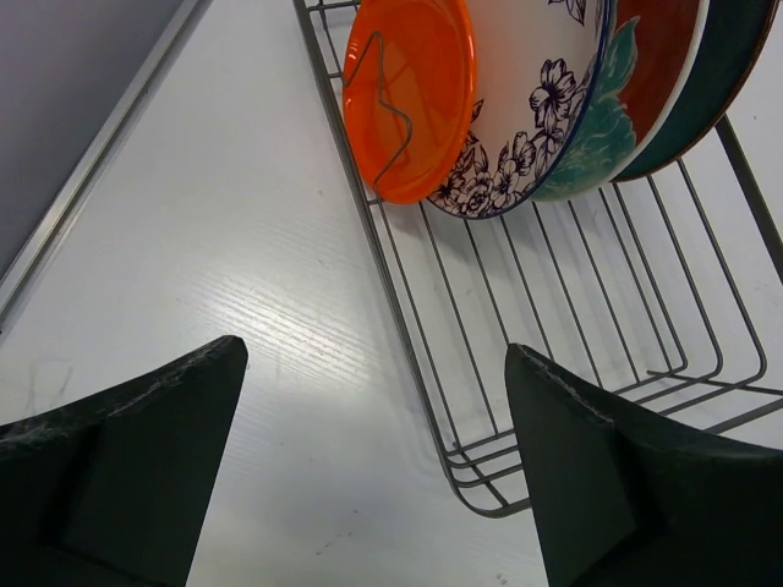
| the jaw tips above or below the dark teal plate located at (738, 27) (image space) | Below |
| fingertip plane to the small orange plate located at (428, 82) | 8.1 inches |
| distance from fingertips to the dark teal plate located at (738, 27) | 9.6 inches |
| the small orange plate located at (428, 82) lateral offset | Right by 1.1 inches |
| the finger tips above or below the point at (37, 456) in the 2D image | Above |
